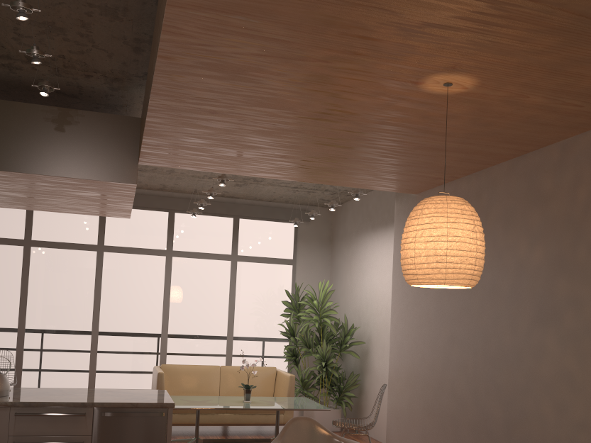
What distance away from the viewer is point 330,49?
2.92m

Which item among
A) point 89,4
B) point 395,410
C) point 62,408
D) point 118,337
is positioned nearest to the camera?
point 89,4

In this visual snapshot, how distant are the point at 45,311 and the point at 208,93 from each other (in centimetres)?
666

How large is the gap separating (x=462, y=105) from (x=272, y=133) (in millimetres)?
1292

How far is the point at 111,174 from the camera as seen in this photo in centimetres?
528

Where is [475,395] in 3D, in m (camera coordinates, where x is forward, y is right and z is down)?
(4.71, 1.38, 1.33)

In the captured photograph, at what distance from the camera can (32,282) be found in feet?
29.7

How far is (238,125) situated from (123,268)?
5914 mm

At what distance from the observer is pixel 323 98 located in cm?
356

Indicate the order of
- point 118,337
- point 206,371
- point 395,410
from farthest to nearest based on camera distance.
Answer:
point 118,337, point 206,371, point 395,410

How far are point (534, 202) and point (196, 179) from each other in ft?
17.8

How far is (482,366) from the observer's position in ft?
15.3

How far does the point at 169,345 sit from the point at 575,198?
6969 mm

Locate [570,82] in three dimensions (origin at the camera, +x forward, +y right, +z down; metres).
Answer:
(3.16, 1.35, -0.68)

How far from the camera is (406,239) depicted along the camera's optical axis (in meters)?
3.07

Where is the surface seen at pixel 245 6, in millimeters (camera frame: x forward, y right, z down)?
(2560, -196, -845)

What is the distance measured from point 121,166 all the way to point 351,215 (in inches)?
195

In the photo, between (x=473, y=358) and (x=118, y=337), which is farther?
(x=118, y=337)

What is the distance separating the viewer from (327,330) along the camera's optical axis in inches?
359

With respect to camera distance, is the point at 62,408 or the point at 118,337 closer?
the point at 62,408

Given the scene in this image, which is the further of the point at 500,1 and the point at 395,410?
the point at 395,410

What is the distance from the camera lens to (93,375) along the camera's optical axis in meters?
9.11

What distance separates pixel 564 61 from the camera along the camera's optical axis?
2925 mm
